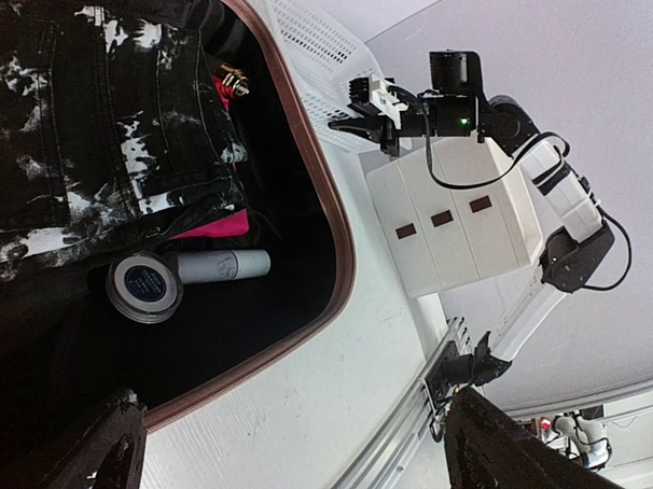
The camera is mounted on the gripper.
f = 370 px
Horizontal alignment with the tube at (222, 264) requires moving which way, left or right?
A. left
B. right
A. left
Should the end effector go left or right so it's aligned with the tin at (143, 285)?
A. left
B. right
A. left
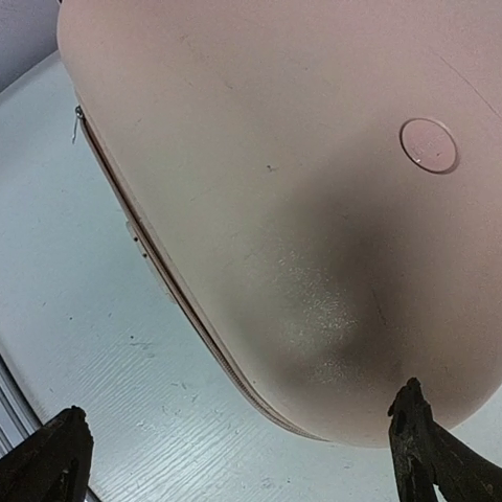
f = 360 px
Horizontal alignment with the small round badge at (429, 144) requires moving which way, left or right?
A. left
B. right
B. right
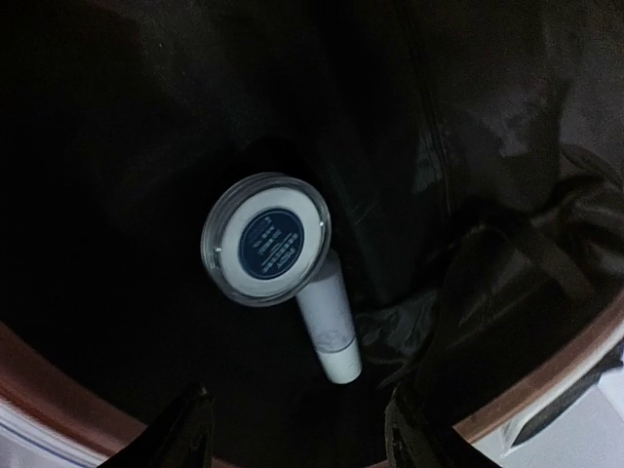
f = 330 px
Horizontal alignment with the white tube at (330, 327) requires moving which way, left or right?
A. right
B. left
A. right
